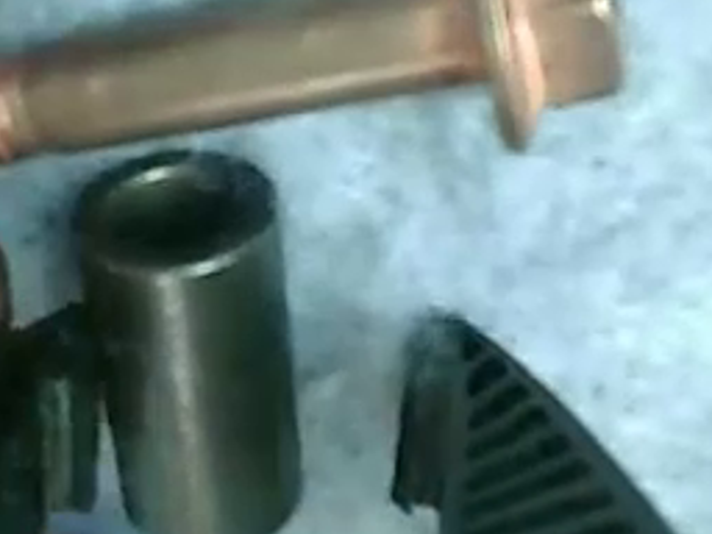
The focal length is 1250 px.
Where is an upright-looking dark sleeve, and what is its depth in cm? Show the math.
Location: (190, 343)
Opposite edges: (103, 360), (291, 343)
Size in pixels = √((291 − 103)² + (360 − 343)²) = 189 px
Real size ≈ 1.6 cm
Depth = focal length × real size / size in pixels = 1250 × 1.6 / 189 = 10.6 cm
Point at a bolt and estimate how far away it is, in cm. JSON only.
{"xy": [184, 62], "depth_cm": 9.8}
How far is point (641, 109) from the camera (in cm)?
10.5
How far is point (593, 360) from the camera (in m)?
0.120
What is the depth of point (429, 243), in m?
0.114
